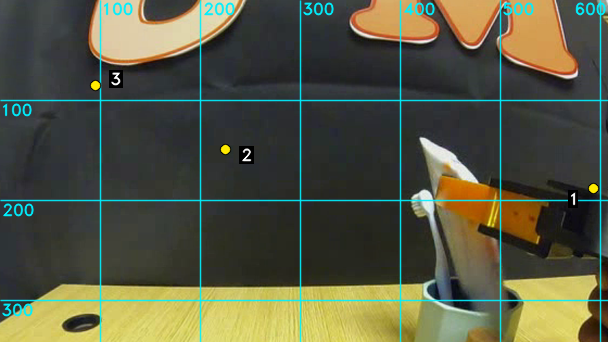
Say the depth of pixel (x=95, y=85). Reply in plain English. The camera is 49.3 cm from pixel (x=95, y=85).
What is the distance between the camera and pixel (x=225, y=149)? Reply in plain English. It's 48.8 cm away.
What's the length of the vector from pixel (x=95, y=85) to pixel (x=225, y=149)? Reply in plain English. Close to 27.3 cm.
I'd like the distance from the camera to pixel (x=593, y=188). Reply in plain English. 47.0 cm or so.
